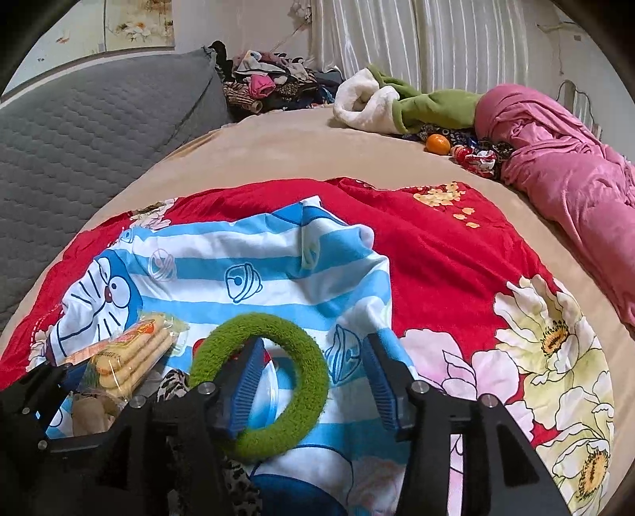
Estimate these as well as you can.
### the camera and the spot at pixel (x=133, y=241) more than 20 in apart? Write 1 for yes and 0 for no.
0

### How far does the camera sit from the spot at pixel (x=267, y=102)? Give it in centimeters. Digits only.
122.4

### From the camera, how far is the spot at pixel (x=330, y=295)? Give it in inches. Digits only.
6.8

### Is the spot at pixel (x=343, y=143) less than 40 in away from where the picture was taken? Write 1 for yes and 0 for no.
1

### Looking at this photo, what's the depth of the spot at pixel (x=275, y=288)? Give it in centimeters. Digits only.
20.0

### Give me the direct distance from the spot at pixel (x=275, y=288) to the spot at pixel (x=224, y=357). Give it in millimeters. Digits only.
95

